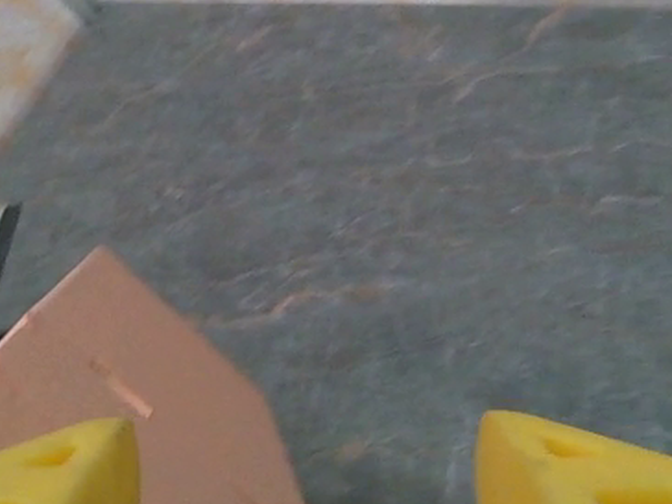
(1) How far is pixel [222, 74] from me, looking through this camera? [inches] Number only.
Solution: 25.8
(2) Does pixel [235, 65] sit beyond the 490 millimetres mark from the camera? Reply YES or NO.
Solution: YES.
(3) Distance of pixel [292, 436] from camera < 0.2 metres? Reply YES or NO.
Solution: NO.
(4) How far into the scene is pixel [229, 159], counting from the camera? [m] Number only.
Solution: 0.595
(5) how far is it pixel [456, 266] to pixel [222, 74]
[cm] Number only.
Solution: 32.1
